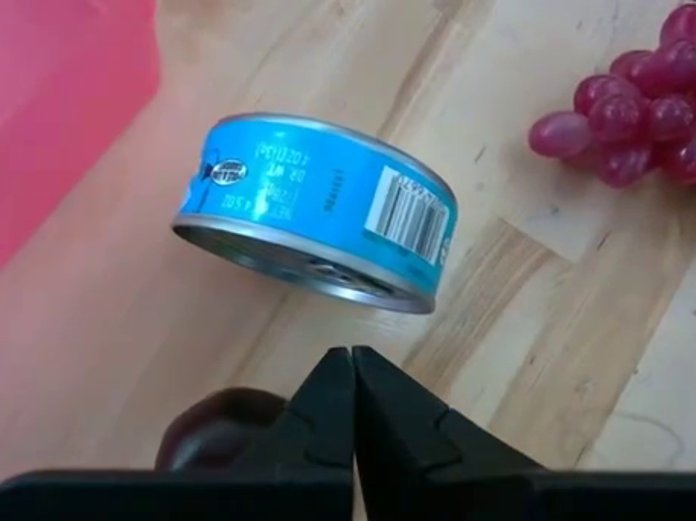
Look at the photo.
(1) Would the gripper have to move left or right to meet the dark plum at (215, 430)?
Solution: left
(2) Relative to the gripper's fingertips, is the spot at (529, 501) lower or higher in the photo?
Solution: lower
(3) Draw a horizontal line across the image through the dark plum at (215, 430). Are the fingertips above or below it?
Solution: above
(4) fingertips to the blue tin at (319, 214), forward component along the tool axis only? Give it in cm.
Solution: 2.0
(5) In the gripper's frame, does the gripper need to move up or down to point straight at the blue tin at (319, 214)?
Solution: up
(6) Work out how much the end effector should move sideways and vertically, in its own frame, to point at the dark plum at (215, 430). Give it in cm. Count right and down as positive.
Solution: (-3.9, 4.3)
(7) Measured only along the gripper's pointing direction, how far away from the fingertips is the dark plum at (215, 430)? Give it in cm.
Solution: 3.4
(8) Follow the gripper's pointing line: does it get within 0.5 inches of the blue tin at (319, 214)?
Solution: no
